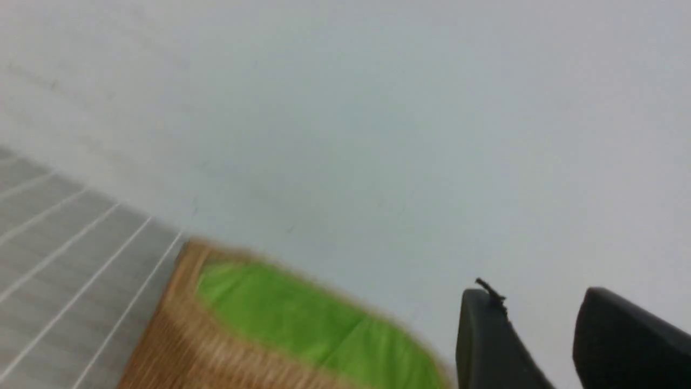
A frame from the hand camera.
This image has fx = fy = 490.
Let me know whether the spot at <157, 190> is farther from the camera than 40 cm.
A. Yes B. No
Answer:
A
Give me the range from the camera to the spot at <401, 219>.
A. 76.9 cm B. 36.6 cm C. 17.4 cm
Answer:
A
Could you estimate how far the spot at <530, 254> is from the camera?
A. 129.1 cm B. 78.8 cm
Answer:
B
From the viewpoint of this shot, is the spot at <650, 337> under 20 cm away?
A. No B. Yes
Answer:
B
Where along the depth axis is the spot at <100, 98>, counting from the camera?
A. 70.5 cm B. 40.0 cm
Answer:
A
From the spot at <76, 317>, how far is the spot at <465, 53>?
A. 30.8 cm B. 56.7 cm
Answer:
B
